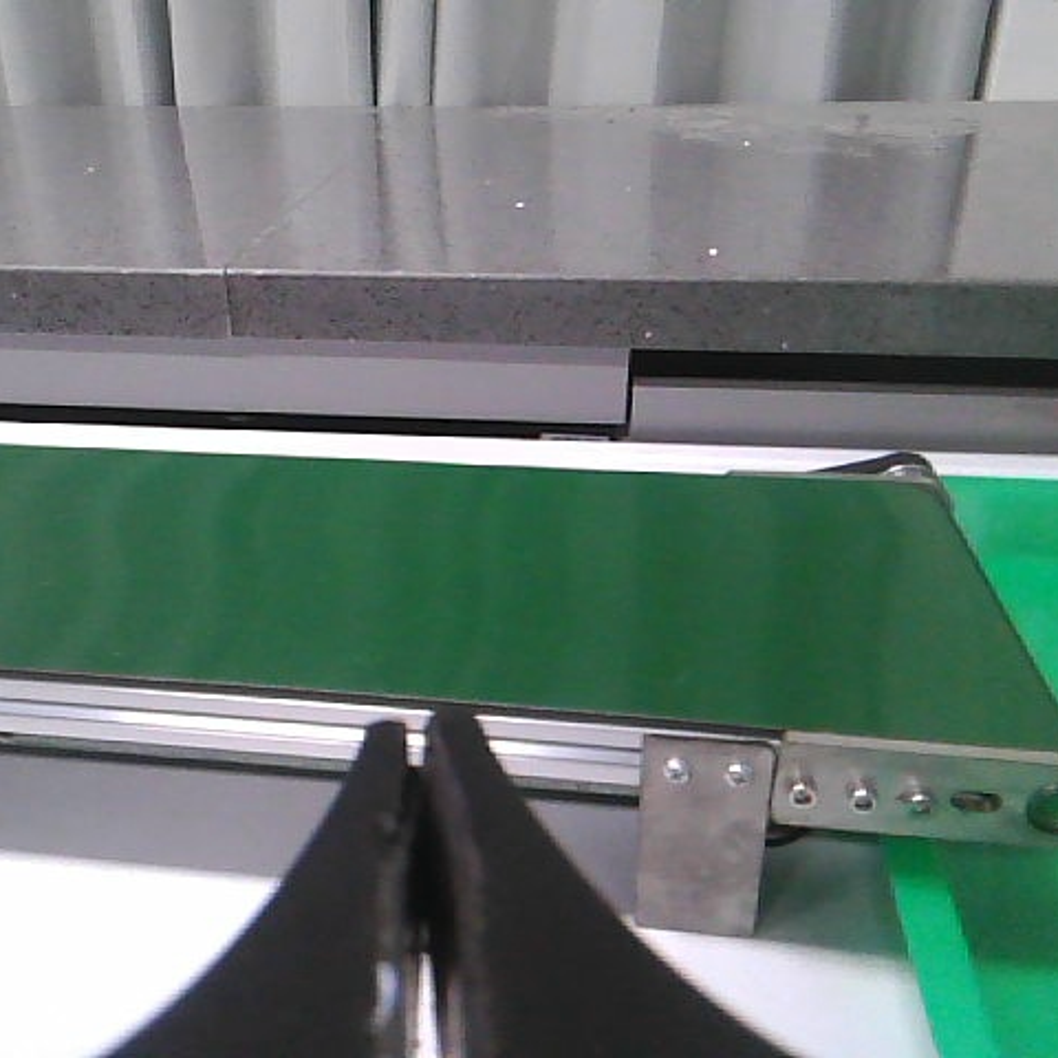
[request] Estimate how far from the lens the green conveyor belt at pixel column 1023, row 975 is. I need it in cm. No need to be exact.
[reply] ~30 centimeters
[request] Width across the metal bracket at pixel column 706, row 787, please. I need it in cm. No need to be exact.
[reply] ~3 centimeters
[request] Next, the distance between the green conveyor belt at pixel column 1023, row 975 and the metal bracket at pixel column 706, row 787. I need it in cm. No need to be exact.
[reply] ~10 centimeters
